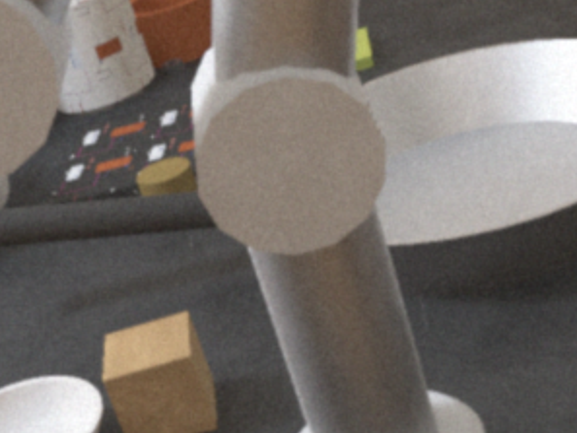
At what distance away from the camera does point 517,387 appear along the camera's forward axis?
0.56 m

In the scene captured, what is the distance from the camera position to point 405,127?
0.81 m

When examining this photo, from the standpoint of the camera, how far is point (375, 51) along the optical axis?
0.99 metres

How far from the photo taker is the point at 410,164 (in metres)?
0.79

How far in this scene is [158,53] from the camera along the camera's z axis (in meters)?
1.11

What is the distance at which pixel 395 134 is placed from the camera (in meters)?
0.81

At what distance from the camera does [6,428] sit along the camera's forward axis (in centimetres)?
63.3
